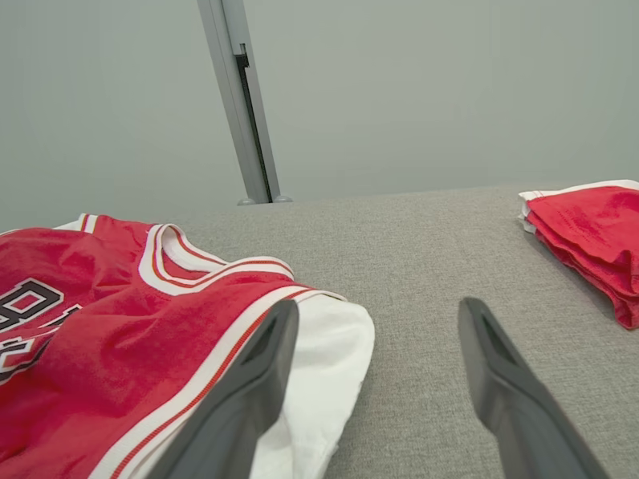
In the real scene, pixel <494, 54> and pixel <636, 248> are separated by 56.4 centimetres, point to point.
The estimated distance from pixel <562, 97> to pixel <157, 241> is 73.4 centimetres.
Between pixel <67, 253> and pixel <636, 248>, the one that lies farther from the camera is pixel <67, 253>.
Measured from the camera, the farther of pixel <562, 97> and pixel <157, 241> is pixel <562, 97>.
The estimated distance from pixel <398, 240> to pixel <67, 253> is 25.7 centimetres.
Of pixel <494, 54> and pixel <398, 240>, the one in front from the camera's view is pixel <398, 240>.
